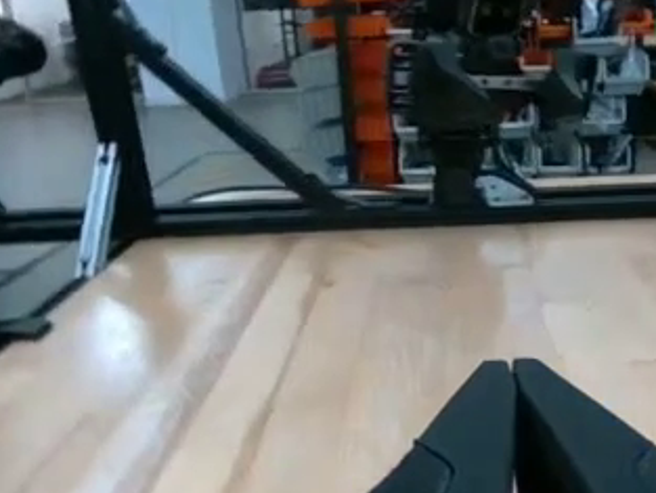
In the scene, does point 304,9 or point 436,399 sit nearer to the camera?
point 436,399

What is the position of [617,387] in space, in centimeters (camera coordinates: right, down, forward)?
(18.6, 9.1, 40.7)

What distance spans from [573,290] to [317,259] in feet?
0.841

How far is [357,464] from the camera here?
373mm

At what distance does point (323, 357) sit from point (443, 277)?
0.162m

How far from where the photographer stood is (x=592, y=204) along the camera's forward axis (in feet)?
2.321

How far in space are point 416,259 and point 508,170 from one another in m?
0.192

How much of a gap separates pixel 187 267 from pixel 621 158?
1973 millimetres

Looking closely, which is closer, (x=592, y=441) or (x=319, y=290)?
(x=592, y=441)

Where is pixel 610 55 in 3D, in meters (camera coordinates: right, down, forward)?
(0.934, -0.632, 2.118)

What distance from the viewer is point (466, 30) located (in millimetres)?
555

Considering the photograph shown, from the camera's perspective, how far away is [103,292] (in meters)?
0.658

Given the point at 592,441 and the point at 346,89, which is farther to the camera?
the point at 346,89

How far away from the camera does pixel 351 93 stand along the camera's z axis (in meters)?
2.801

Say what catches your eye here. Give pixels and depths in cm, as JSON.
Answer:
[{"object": "bare tabletop", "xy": [514, 315], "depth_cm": 51.9}]

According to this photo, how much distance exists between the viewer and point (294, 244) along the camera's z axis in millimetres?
730

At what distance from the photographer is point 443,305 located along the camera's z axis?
1.809ft

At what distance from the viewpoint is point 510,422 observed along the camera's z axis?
7.7 centimetres
